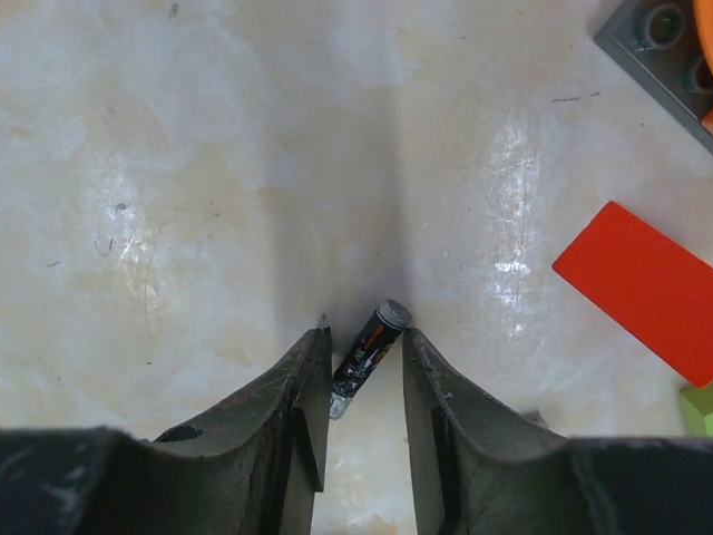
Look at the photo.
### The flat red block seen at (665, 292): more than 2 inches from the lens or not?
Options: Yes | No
Yes

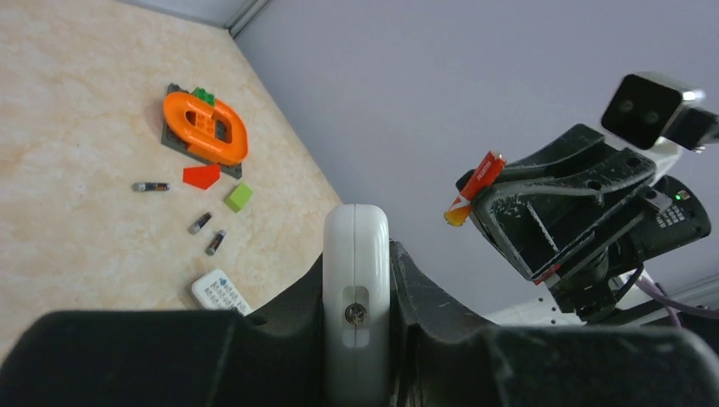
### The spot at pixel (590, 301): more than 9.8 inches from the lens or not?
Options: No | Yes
Yes

